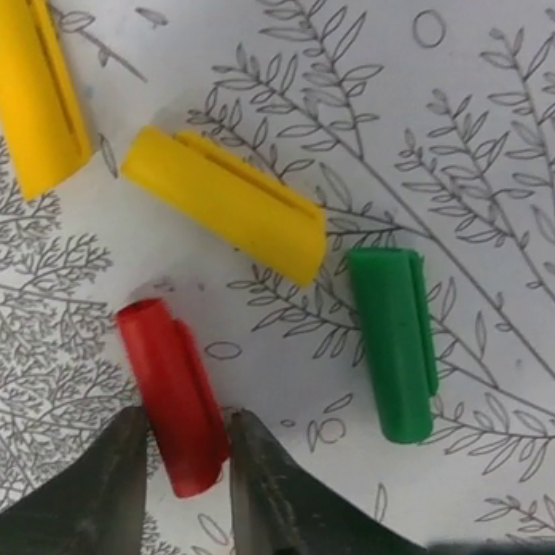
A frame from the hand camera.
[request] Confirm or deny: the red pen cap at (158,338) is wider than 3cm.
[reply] Nope
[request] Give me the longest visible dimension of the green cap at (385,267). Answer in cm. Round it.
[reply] Around 4cm
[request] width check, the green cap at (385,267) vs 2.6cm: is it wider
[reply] Nope
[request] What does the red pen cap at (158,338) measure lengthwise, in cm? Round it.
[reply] Around 4cm
